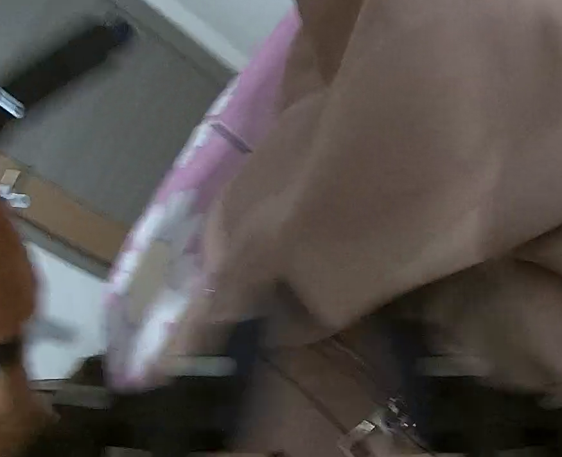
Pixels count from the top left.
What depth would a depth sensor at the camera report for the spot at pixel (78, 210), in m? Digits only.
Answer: 1.31
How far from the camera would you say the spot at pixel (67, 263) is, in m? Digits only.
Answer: 1.41
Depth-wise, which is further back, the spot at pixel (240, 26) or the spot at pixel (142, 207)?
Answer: spot at pixel (142, 207)
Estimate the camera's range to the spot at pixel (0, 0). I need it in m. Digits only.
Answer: 0.92
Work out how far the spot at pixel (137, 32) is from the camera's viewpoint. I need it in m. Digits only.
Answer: 1.16
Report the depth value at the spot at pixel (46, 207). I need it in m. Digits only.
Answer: 1.26
